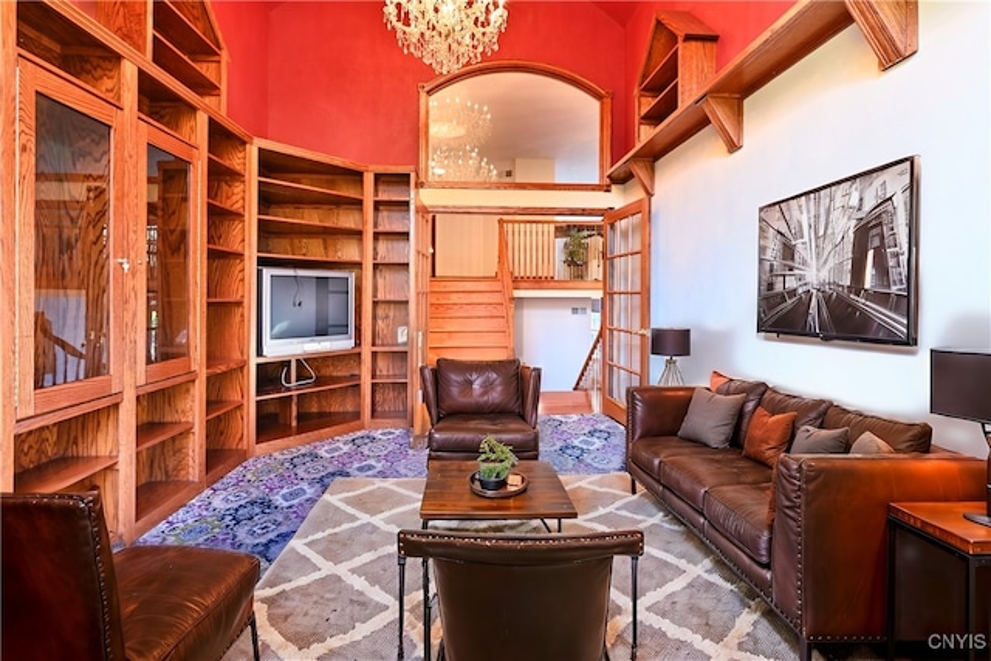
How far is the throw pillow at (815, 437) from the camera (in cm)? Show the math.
Endpoints: (793, 439), (848, 439)
Real size: about 25.2 cm
Size in the image = 848 - 793 = 55 px
Focal length: about 540 px
Depth = focal length * real size / size in the image = 540 * 25.2 / 55 = 247.4 cm
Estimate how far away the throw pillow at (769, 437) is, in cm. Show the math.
Endpoints: (789, 411), (771, 468)
Real size: about 32.6 cm
Size in the image = sqrt((789 - 771)^2 + (468 - 411)^2) = 60 px
Depth = focal length * real size / size in the image = 540 * 32.6 / 60 = 293.4 cm
